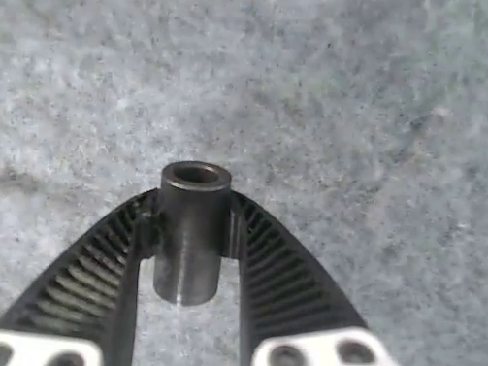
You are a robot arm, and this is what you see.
the upright sleeve measured width: 0.02 metres
the upright sleeve longest dimension: 0.04 metres
the upright sleeve camera distance: 0.11 metres
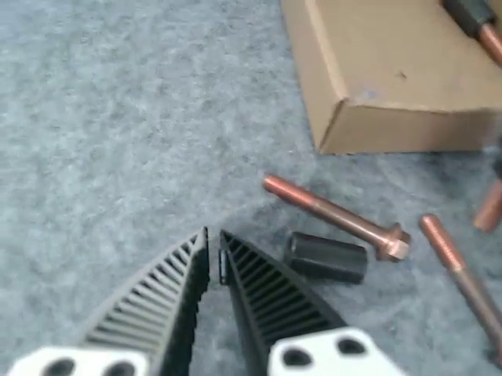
the loose sleeve longest dimension: 0.03 metres
the bolt camera distance: 0.16 metres
